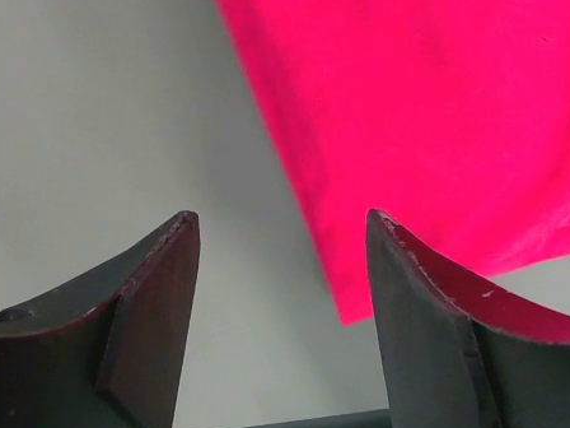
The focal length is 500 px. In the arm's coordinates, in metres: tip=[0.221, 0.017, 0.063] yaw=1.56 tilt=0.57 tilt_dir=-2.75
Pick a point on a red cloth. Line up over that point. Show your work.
Red cloth: pixel (453, 22)
Spot straight below the gripper: (310, 172)
Offset right in the picture ≈ 0.045 m
Offset up in the picture ≈ 0.055 m
Picture right, in the arm's axes = (cos(yaw), sin(yaw)) = (cos(1.56), sin(1.56)) = (0.011, 1.000)
Picture up, in the arm's axes = (-sin(yaw), cos(yaw)) = (-1.000, 0.011)
Move = offset right · picture right + offset up · picture up = 0.045 · (0.011, 1.000) + 0.055 · (-1.000, 0.011) = (-0.055, 0.046) m
Target = tip + move = (0.221, 0.017) + (-0.055, 0.046) = (0.166, 0.063) m
Length of the move = √((-0.055)² + 0.046²) = 0.072 m
Already lined up (within 0.02 m)? 0.072 ≥ 0.02, so no
